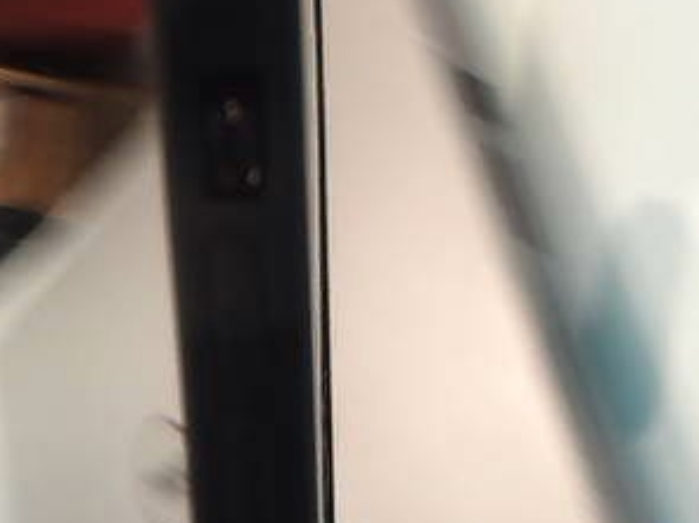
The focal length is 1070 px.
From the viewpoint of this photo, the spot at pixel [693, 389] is 8.7 inches away.
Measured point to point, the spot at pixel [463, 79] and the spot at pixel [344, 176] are 2.0 inches apart.
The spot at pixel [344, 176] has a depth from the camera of 11.2 inches.
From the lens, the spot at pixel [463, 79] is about 9.7 inches away.
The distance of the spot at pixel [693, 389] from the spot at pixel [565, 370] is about 1.0 inches.
